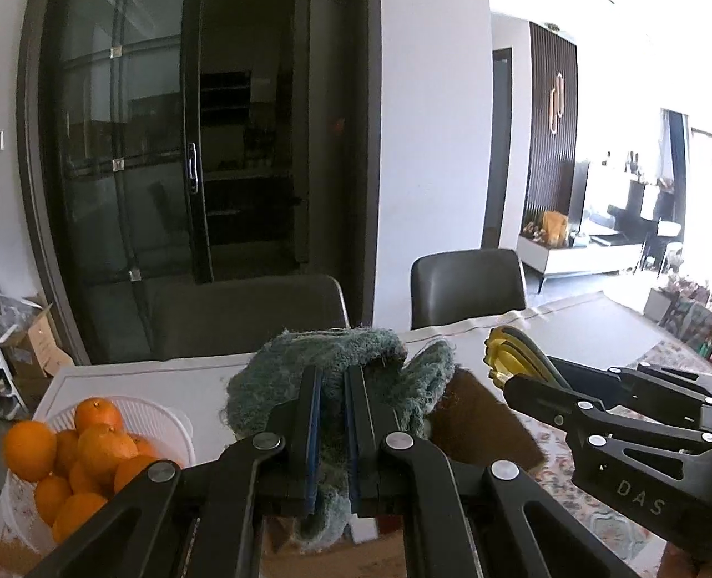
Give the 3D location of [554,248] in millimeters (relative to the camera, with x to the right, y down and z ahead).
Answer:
(1605, -320, 2403)

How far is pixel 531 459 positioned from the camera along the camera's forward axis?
23.9 centimetres

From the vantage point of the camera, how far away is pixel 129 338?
55.92 inches

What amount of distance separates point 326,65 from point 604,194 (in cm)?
311.2

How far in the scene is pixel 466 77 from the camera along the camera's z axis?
1294mm

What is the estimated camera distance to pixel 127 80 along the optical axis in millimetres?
953

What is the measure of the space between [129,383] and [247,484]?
1.868 feet

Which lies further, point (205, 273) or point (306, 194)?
point (306, 194)

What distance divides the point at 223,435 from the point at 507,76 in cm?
332.4

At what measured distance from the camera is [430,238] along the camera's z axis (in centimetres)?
158.7

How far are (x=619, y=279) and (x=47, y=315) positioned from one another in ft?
14.903

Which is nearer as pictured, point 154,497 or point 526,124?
point 154,497

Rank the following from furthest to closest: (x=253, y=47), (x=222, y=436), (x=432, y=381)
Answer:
1. (x=253, y=47)
2. (x=222, y=436)
3. (x=432, y=381)

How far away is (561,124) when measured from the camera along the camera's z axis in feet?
7.836

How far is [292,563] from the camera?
0.158 metres

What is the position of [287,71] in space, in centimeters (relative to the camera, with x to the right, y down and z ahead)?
(-29.7, -99.3, 130.6)

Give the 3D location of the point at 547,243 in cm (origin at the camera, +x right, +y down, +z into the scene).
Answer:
(157.5, -36.6, 246.9)

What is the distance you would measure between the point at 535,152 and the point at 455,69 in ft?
5.292

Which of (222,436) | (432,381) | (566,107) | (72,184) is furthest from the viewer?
(566,107)

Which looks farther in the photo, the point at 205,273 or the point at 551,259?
the point at 551,259

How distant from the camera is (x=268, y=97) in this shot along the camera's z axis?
1.338 m

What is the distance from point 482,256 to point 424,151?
30.07 inches

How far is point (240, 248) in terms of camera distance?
1624mm
